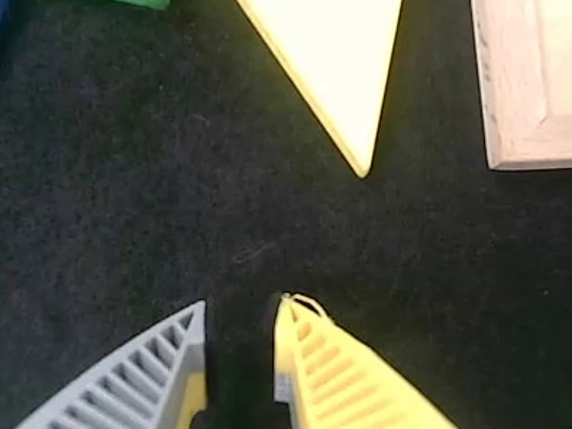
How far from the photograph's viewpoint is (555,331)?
143mm

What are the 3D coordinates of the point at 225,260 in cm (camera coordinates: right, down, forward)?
(-1.4, 1.0, 14.6)

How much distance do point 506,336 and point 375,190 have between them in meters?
0.041

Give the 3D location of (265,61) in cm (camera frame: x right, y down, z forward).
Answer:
(-0.5, -3.5, 15.0)

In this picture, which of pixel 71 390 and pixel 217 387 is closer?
pixel 71 390

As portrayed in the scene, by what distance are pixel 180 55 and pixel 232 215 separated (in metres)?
0.039

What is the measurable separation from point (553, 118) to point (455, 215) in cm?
2.8

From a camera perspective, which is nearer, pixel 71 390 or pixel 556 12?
pixel 71 390

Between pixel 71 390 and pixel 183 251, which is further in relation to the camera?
pixel 183 251

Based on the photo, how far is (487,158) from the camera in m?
0.146

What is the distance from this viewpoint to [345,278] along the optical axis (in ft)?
0.475

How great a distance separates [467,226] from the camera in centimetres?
14.5

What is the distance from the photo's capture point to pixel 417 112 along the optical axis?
14.7 cm

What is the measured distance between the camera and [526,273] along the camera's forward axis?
14.4 cm

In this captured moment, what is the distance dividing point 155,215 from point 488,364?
7.9 centimetres

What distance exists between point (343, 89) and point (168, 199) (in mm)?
46

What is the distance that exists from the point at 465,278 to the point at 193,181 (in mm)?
63

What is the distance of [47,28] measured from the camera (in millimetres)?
151

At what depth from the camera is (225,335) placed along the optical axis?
14.5cm

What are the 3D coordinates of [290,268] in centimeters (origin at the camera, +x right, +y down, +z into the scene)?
(0.1, 1.2, 14.5)

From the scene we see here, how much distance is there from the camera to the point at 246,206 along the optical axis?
147 millimetres
